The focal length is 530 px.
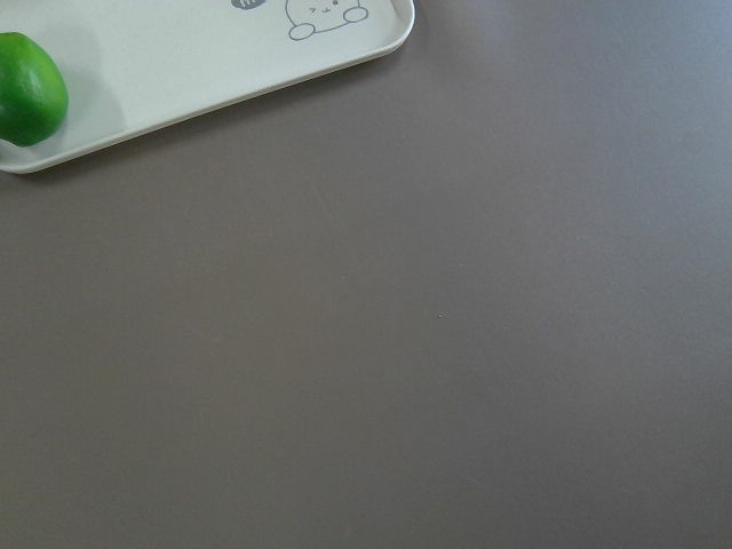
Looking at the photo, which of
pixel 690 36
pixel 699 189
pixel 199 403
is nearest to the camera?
pixel 199 403

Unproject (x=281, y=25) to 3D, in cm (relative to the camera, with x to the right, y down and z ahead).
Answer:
(-5.9, -17.6, 37.1)

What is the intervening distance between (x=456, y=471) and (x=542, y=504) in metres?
0.055

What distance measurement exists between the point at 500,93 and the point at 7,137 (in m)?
0.318

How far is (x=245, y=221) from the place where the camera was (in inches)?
13.49

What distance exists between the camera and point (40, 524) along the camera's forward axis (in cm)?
29.6

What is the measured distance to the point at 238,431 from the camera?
1.032 ft

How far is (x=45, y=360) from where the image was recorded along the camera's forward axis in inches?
12.42

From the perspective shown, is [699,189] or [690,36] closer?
[699,189]

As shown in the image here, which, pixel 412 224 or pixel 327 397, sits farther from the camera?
pixel 412 224

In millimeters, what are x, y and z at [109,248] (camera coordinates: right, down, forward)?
(-161, -18, 333)

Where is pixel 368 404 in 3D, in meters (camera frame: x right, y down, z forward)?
(0.001, 0.077, 0.323)

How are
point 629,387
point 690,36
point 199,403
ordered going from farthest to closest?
1. point 690,36
2. point 629,387
3. point 199,403

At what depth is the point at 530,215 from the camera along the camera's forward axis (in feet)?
1.174

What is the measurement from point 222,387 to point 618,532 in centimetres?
25.3

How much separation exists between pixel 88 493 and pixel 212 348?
4.12 inches

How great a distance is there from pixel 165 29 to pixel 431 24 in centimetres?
18.7

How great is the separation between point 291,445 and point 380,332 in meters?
0.086

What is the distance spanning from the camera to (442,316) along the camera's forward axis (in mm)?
338

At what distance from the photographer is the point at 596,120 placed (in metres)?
0.377

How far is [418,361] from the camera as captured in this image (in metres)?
0.331

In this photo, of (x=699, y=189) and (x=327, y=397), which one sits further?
(x=699, y=189)

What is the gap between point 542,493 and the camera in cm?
31.9
